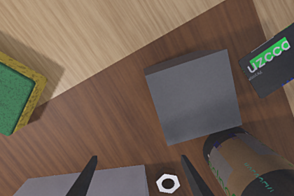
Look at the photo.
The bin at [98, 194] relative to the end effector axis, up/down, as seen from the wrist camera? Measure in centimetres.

down: 6.3

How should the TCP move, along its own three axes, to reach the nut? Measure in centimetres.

right: 3.7, then down: 7.9, then forward: 6.4

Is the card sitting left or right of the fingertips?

right

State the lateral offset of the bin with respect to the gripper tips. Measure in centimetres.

left: 4.3

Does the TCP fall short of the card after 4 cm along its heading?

yes

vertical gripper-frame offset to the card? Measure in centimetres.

up: 8.2

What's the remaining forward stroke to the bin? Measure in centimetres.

3.1

